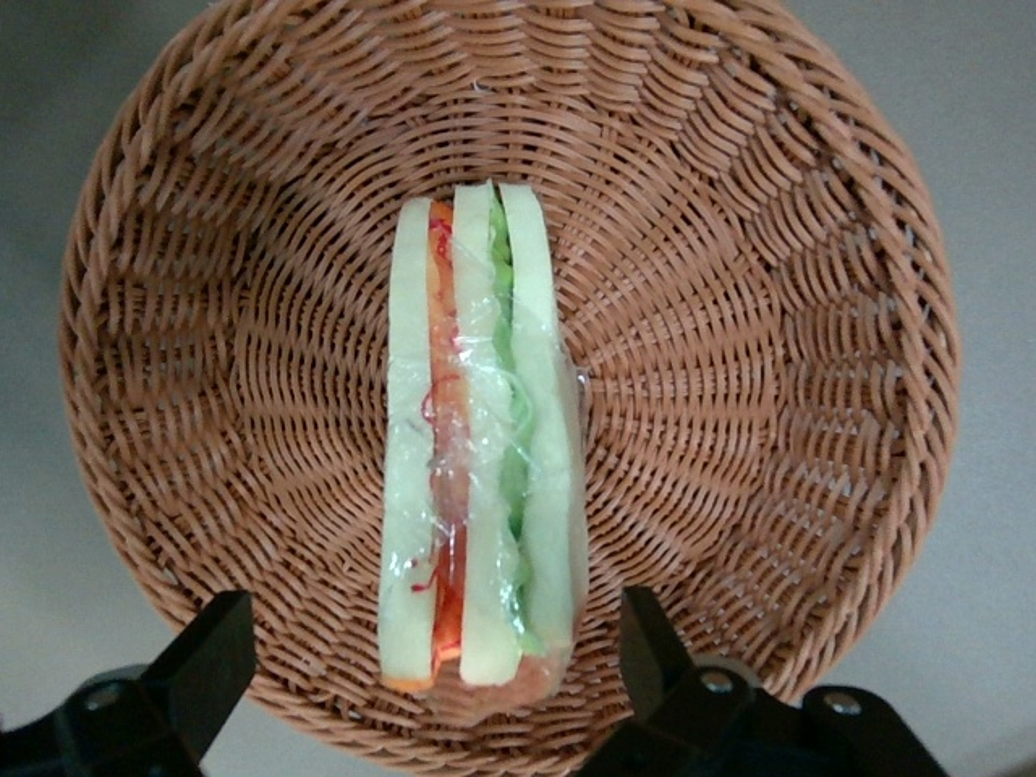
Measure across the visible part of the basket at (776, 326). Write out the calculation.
Real span ≈ 29.1 cm
Edge pixels: (63, 388), (957, 388)
Span in pixels = 957 - 63 = 894 px
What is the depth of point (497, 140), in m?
0.222
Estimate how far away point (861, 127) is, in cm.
17.3
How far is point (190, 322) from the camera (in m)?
0.238
